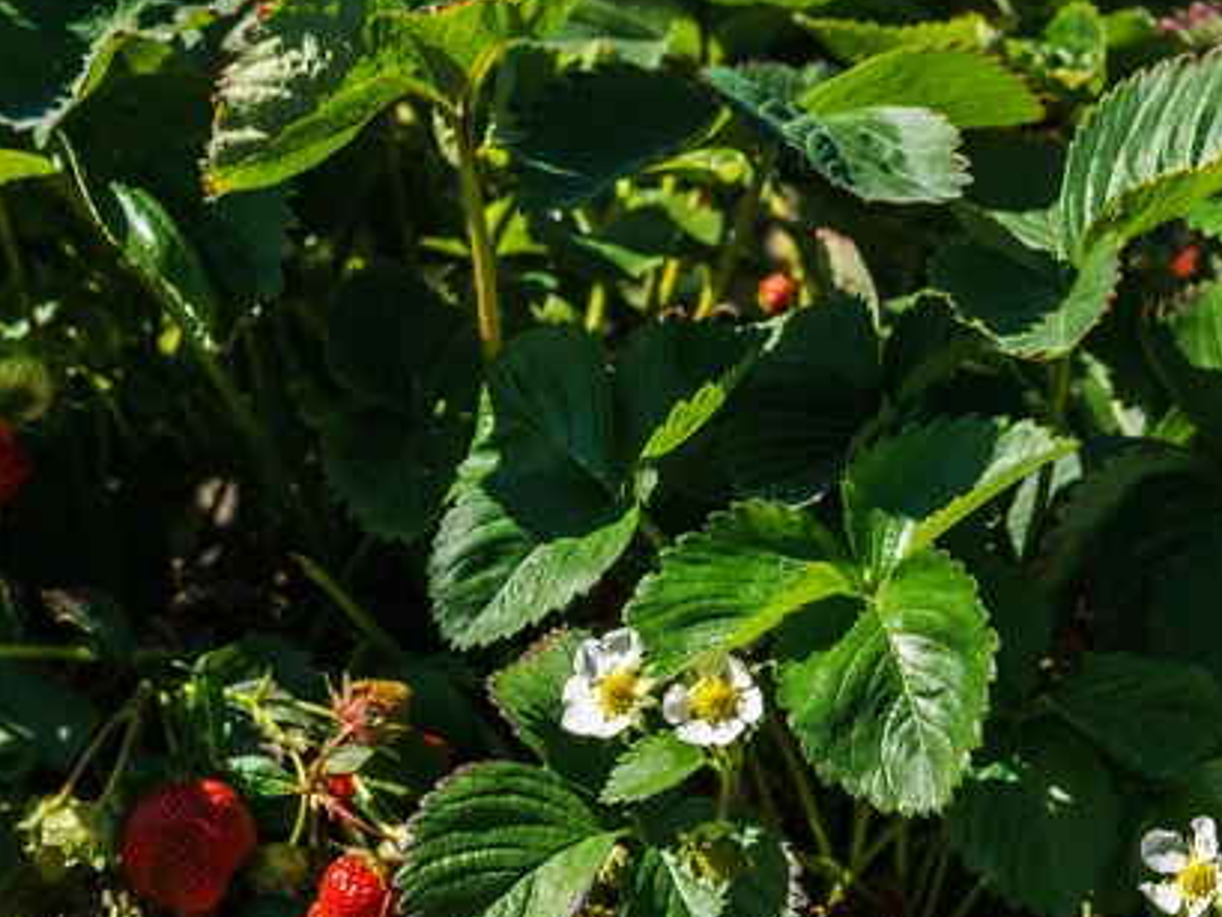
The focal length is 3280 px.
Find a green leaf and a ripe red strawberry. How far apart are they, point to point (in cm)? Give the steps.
Green leaf: at (533, 491), depth ≈ 80.5 cm
Ripe red strawberry: at (186, 846), depth ≈ 81.5 cm
Difference across the image ≈ 12.5 cm
Depth difference = 81.5 − 80.5 = 1.0 cm
Total distance = √(difference across the image² + depth difference²) = √(12.5² + 1.0²) = 12.5 cm
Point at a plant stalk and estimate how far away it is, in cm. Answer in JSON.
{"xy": [479, 240], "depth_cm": 83.0}
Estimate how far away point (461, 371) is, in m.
0.868
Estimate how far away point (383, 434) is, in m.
0.870
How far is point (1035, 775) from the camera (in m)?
0.774
